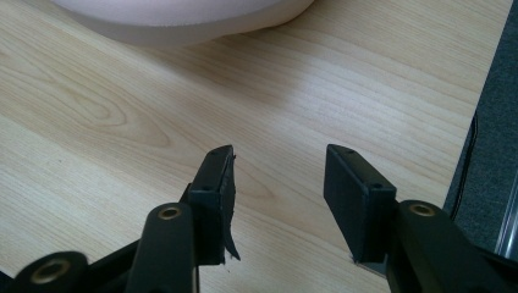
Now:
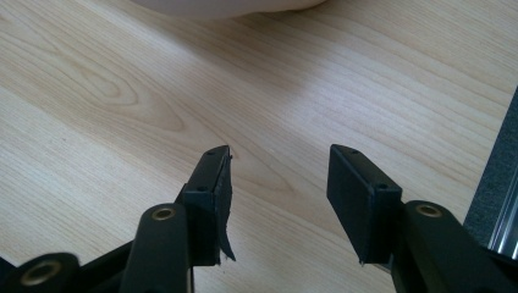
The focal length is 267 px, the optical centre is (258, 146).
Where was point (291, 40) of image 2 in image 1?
[266, 55]
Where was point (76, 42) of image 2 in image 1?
[68, 70]
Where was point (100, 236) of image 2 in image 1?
[96, 249]
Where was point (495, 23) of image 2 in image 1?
[459, 27]
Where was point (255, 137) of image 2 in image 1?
[236, 148]
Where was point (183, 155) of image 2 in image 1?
[170, 169]
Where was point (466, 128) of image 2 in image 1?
[437, 128]
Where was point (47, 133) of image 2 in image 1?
[44, 156]
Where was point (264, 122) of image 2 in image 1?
[244, 134]
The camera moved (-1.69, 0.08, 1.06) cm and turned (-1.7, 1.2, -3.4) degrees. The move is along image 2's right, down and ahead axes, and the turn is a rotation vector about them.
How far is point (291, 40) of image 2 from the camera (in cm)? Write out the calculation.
Same point in image 1: (266, 55)
Lens distortion: small
Corrected for the turn = (266, 55) rotated by (1.7, -1.2, 3.4) degrees = (266, 47)
Disparity in x = 266 - 291 = -25 px
Pixels from centre = 266 - 258 = 8 px
Depth = (focal length * move right - pixels from centre * move ahead) / disparity = (267 * (-1.69) - 8 * 1.06) / (-25) = (-451.23 - 8.48) / (-25) = -459.71 / (-25) = 18.4 cm
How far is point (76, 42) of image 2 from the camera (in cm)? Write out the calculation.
Same point in image 1: (68, 70)
Lens distortion: small
Corrected for the turn = (68, 70) rotated by (1.7, -1.2, 3.4) degrees = (63, 48)
Disparity in x = 63 - 76 = -13 px
Pixels from centre = 63 - 258 = -195 px
Depth = (focal length * move right - pixels from centre * move ahead) / disparity = (267 * (-1.69) - (-195) * 1.06) / (-13) = (-451.23 - (-206.7)) / (-13) = -244.53 / (-13) = 18.8 cm
